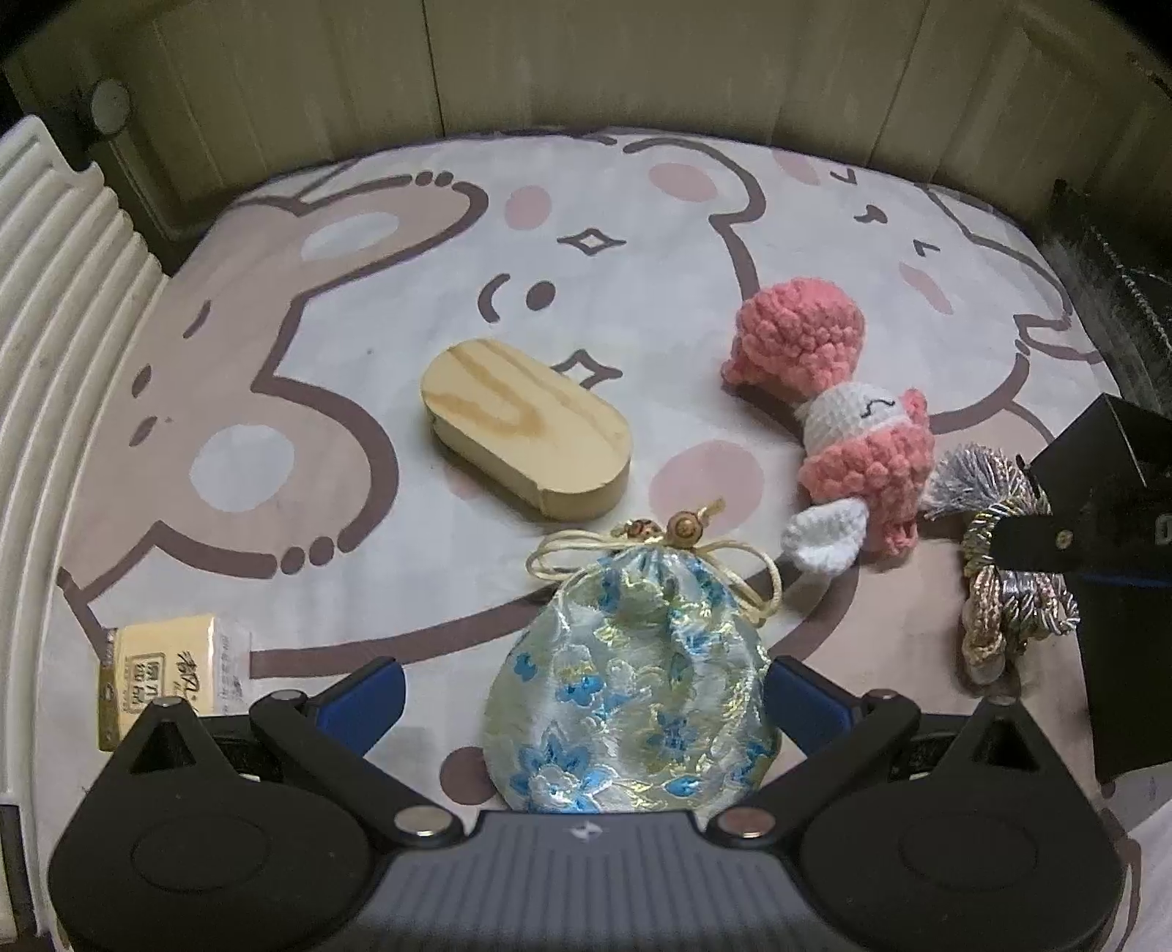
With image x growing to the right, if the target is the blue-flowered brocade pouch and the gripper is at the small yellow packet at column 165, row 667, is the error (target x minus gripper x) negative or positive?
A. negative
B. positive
B. positive
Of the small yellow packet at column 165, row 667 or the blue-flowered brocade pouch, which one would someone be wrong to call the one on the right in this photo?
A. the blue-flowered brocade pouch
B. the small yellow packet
B. the small yellow packet
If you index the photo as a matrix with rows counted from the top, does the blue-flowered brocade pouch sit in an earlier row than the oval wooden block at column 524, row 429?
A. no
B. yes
A. no
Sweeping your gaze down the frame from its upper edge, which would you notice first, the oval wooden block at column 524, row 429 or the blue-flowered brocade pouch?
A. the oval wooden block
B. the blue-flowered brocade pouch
A. the oval wooden block
